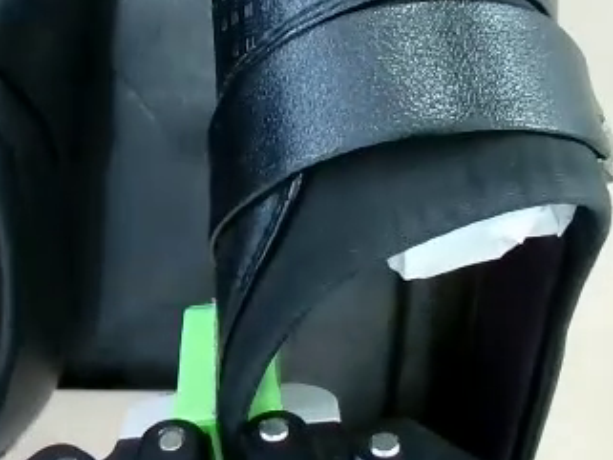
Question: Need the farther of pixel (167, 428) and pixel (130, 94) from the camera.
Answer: Pixel (130, 94)

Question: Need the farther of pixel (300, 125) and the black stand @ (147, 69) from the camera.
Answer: The black stand @ (147, 69)

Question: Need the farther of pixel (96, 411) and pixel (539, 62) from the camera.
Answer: Pixel (96, 411)

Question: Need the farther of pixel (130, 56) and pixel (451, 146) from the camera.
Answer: Pixel (130, 56)

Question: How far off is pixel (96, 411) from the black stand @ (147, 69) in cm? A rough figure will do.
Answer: 17 cm

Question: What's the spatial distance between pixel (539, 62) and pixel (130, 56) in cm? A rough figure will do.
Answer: 16 cm

